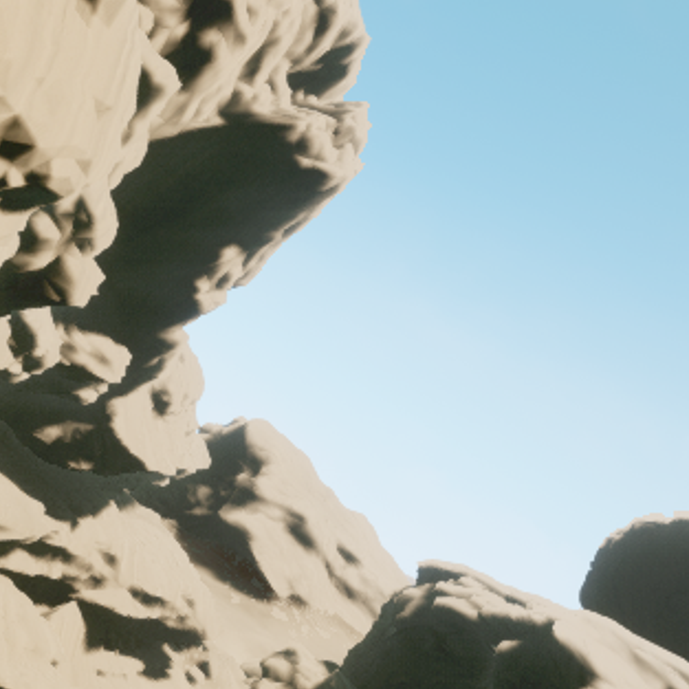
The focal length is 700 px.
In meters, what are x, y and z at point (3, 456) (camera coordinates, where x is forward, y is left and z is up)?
(48.71, 24.62, -7.83)

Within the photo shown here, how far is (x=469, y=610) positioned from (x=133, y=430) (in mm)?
24872

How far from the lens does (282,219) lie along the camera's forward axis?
48103 mm

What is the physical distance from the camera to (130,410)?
52.1 m

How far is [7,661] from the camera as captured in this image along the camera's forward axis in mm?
34247

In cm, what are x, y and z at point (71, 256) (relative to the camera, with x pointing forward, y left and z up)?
(2516, 1044, 339)

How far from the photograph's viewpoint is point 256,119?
39.3 meters

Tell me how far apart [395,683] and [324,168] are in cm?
3159

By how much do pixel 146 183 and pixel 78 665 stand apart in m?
31.1

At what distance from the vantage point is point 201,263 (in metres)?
45.9

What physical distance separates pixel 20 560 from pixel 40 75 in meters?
37.2

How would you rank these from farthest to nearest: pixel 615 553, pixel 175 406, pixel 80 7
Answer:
1. pixel 615 553
2. pixel 175 406
3. pixel 80 7

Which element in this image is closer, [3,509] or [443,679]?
[3,509]

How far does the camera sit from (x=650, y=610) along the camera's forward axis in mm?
61323

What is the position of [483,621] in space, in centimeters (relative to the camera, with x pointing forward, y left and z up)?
(4629, -734, -1551)

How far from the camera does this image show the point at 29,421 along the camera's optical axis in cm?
4772

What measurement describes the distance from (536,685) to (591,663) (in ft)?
9.31

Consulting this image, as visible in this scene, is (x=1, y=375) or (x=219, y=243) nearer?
(x=1, y=375)

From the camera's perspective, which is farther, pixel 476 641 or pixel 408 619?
pixel 408 619

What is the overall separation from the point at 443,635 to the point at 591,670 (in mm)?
13280

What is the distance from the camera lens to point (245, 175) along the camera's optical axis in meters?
41.5

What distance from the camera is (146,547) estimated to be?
56982 millimetres

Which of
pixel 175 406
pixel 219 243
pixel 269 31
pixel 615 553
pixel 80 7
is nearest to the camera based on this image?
pixel 80 7
